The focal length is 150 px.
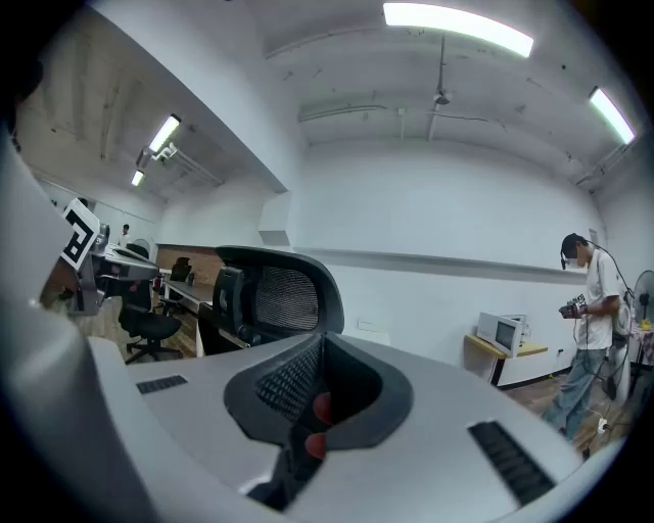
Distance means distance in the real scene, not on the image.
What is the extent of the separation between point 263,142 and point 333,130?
3.663 ft

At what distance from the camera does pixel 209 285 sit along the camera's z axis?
234.5 centimetres

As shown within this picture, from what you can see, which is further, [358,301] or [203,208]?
[203,208]

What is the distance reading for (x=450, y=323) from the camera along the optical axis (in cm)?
131.0

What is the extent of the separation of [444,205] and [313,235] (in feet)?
5.013

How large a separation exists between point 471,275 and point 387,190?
1.339m

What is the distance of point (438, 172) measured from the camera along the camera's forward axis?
1.474 metres

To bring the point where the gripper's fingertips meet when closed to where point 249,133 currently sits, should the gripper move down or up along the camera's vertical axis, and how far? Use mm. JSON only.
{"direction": "up", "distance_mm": 1193}

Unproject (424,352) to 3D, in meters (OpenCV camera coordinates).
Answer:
(1.022, 0.990, 1.331)

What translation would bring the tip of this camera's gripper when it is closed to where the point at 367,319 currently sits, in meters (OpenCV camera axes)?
(0.431, 0.590, 1.466)

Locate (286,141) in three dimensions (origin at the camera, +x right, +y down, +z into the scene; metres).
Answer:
(-0.506, -1.449, 1.590)

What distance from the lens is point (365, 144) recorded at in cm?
182.7

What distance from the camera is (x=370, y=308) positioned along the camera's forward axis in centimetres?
158.6

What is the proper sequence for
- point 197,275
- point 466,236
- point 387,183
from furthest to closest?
point 197,275 → point 387,183 → point 466,236

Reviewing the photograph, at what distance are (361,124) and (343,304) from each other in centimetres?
230.4

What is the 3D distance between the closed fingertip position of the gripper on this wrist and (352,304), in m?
1.629

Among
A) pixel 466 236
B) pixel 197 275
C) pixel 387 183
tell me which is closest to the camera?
pixel 466 236

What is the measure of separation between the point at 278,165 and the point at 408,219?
154.7 cm

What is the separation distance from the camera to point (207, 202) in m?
2.756

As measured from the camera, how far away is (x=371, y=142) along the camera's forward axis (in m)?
1.807

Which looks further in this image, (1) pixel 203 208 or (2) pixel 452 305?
(1) pixel 203 208

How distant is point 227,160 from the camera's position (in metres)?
2.533

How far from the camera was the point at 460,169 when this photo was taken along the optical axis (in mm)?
1391

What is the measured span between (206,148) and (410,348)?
454.7cm

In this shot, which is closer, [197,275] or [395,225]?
[395,225]

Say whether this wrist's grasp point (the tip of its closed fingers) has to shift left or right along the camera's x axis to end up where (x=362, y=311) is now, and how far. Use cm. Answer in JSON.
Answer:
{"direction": "right", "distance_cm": 37.9}

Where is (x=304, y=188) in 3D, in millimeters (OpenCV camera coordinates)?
(-324, -964, 1969)
